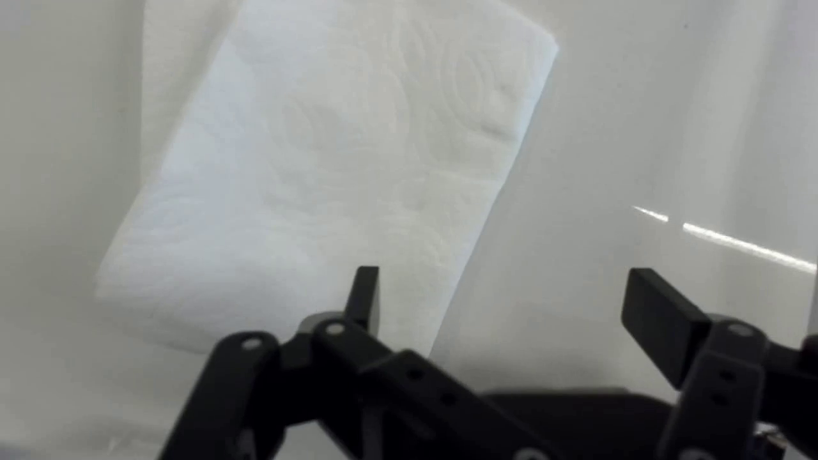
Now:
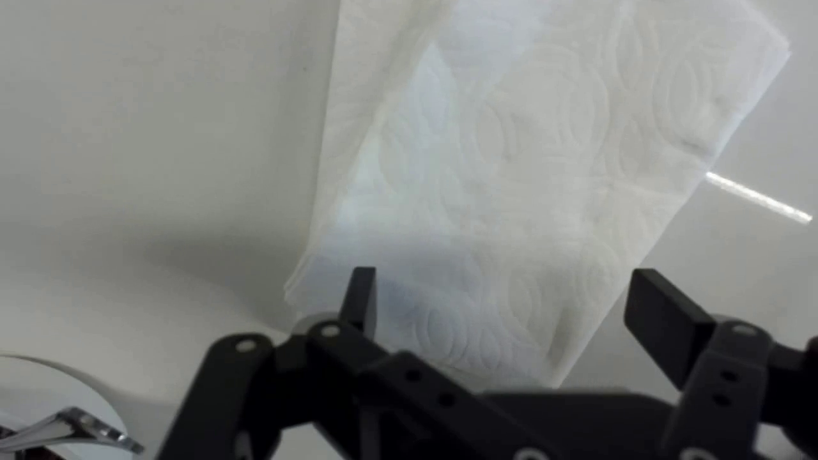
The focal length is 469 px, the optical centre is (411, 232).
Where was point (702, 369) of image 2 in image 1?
on the gripper
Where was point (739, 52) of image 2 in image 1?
[511, 44]
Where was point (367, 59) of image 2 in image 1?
[176, 64]
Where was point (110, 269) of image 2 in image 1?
out of view
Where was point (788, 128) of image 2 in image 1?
[575, 111]
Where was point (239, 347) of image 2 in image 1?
on the gripper
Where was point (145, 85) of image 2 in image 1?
out of view
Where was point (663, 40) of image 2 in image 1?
[439, 36]
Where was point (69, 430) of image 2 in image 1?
out of view
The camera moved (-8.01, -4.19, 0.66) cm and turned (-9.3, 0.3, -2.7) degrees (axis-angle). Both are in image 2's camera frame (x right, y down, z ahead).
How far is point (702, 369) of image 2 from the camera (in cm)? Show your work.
In image 1: it moves with the camera, so can't triangulate
Depth by eye: about 9.3 cm
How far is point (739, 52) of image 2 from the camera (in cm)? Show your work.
In image 1: (511, 44)
Lens distortion: small
With the camera's turn undone = (511, 44) rotated by (9.3, -0.3, 2.7) degrees = (528, -46)
Parallax in x = 528 - 739 = -211 px
Pixels from centre = 528 - 411 = 117 px
Depth = (focal length * move right - pixels from centre * move ahead) / parallax = (469 * (-8.01) - 117 * 0.66) / (-211) = (-3756.69 - 77.22) / (-211) = -3833.91 / (-211) = 18.2 cm
